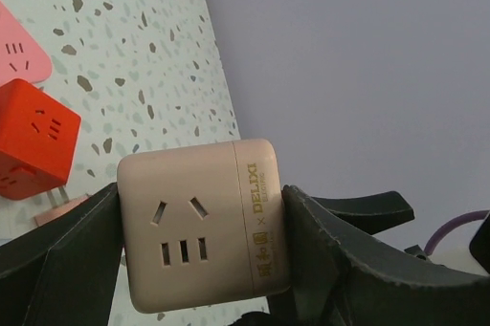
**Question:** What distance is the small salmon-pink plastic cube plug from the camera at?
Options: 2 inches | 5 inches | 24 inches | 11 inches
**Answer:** 5 inches

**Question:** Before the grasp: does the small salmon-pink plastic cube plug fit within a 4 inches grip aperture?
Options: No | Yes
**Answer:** Yes

